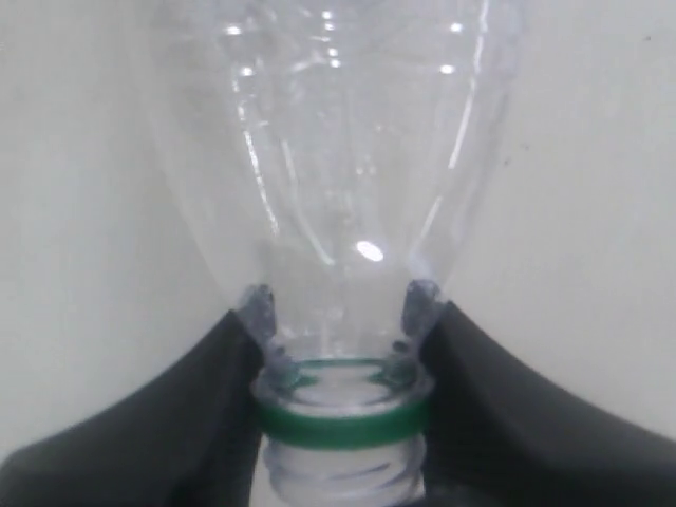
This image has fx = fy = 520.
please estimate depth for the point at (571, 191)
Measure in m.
Approx. 0.159 m.
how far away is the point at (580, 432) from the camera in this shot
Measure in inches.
Approx. 2.7 in.
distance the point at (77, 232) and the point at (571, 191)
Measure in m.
Approx. 0.143 m.
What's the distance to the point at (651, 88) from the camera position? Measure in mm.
Approx. 159 mm.
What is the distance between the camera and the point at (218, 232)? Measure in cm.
Approx. 14.7 cm.
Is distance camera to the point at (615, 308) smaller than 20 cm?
Yes.
